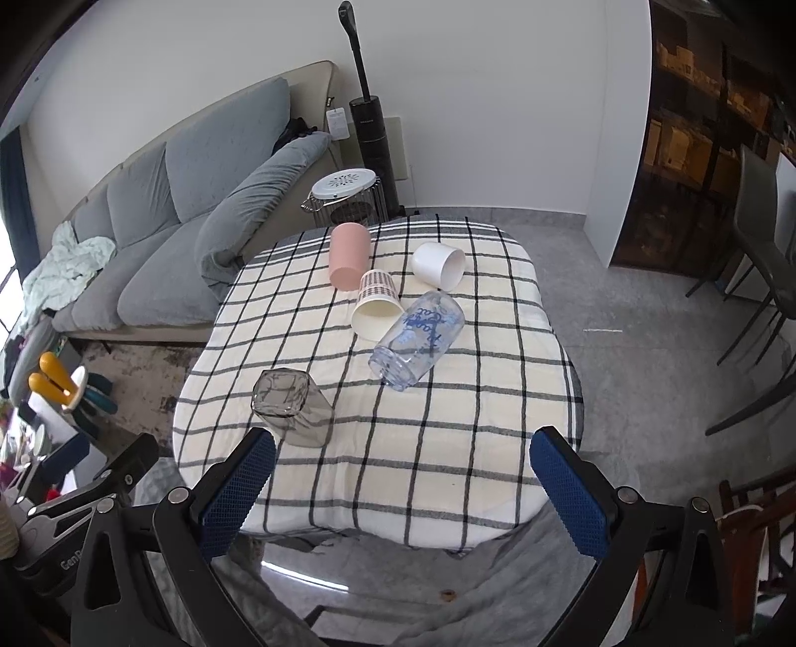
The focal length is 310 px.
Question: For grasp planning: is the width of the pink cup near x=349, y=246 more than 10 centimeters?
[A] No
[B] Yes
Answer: [A] No

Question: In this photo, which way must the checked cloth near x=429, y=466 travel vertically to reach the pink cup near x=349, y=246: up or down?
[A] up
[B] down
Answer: [A] up

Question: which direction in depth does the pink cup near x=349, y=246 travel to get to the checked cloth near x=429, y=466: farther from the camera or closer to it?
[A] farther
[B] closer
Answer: [B] closer

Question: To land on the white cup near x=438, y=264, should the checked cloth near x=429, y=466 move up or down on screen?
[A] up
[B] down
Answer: [A] up

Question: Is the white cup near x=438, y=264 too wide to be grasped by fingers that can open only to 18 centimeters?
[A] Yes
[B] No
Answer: [B] No

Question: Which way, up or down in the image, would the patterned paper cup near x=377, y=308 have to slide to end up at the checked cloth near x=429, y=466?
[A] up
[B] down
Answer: [B] down

